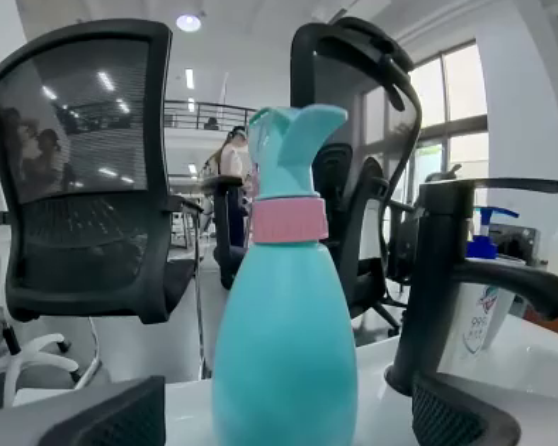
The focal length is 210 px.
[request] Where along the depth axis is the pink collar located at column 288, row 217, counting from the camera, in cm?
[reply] 8.7 centimeters
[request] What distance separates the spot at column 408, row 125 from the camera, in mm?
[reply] 620 millimeters
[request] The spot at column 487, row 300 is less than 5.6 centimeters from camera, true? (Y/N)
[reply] N
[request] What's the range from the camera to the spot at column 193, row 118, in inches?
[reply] 197.8 inches
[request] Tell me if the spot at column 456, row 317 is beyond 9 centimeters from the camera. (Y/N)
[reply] Y
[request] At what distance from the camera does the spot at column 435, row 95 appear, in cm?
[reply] 363.5 centimeters
